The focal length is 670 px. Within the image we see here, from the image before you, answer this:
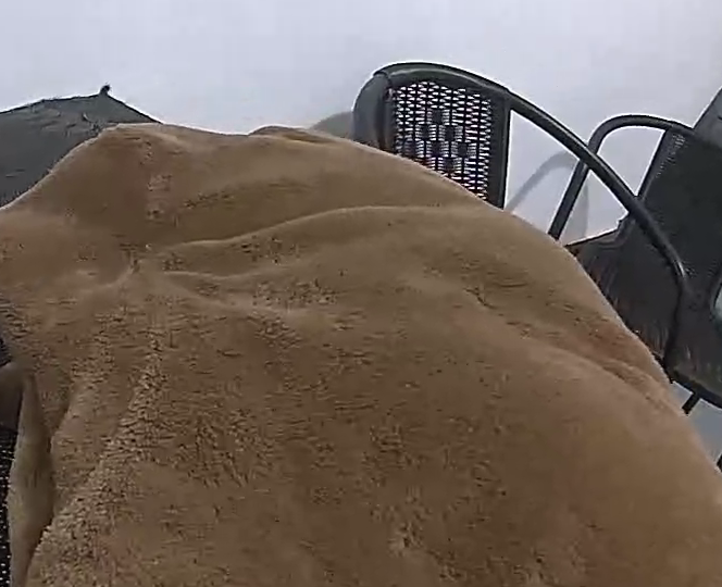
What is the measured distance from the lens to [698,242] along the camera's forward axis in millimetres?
1155

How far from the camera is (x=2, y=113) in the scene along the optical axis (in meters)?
0.488

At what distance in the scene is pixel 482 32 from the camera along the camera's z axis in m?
0.887

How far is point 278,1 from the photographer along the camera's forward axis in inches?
24.91

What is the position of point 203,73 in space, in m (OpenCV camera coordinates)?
(-0.137, -0.215, 0.609)

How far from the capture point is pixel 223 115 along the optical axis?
2.144 ft

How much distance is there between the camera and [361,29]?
73.4 cm

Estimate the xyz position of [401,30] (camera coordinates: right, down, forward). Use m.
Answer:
(0.065, -0.320, 0.780)

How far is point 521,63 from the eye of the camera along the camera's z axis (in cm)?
98.5

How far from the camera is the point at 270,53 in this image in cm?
65.7

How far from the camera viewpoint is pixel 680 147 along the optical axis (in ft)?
3.909
